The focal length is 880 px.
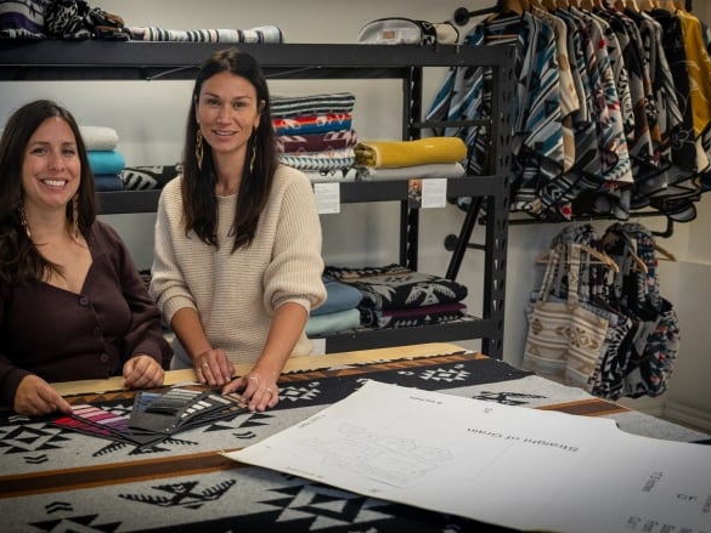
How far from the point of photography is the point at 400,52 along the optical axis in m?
2.33

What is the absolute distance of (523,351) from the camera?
11.4 ft

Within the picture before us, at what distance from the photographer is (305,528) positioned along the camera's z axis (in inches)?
32.3

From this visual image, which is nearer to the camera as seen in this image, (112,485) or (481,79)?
(112,485)

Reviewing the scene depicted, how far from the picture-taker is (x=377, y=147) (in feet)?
7.89

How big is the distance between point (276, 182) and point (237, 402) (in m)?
0.64

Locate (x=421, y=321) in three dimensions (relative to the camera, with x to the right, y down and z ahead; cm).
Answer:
(19, 16, 255)

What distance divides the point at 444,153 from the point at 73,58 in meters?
1.05

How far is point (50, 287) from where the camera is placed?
146 cm

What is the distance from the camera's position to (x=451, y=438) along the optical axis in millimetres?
1026

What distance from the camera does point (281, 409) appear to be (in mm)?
1180

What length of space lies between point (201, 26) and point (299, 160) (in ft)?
2.15

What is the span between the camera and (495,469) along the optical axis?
0.94m

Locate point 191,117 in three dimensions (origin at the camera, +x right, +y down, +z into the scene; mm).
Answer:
(-331, -302, 1773)

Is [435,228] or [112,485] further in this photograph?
[435,228]

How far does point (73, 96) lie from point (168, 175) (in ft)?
1.74

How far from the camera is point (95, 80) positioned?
2452mm

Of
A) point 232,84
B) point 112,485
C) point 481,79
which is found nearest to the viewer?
point 112,485

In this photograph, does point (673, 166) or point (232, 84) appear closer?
point (232, 84)

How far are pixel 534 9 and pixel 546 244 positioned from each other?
93cm

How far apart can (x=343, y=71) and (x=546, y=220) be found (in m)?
0.97

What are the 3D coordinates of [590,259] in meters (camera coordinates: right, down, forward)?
(0.84, -0.03, 3.22)

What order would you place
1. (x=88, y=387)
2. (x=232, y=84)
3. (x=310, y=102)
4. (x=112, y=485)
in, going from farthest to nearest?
(x=310, y=102) > (x=232, y=84) > (x=88, y=387) > (x=112, y=485)
